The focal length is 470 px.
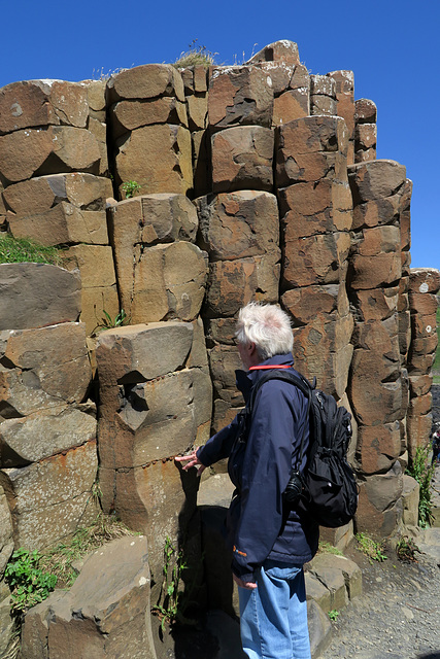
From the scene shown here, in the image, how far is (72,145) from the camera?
4180 mm

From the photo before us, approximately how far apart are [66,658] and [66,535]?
0.79m

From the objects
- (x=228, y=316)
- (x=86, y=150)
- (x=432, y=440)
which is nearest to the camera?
(x=86, y=150)

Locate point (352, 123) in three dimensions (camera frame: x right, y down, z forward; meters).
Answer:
(1.97, -3.06, 7.00)

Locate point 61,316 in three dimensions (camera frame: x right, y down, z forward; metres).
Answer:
(-1.20, -0.10, 3.57)

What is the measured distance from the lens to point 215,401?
5.28m

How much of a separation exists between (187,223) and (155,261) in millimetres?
588

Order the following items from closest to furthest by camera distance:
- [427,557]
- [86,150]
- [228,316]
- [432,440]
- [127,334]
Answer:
1. [127,334]
2. [86,150]
3. [228,316]
4. [427,557]
5. [432,440]

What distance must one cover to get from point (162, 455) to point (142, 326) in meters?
1.05

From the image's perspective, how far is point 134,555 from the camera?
3.44 meters

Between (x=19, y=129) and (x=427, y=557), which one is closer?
(x=19, y=129)

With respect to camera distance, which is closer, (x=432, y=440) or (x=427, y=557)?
(x=427, y=557)

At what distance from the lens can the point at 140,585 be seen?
3166 millimetres

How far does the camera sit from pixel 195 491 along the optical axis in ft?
13.4

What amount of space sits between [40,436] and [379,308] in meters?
4.16

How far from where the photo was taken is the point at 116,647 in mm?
3041

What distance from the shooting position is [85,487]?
3.71 m

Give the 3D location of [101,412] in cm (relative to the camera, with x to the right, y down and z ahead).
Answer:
(-95, 66, 379)

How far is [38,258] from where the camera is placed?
155 inches

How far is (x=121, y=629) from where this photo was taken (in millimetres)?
3053

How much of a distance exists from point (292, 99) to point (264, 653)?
5428 mm

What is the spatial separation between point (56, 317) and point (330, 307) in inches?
114

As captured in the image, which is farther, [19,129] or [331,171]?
[331,171]
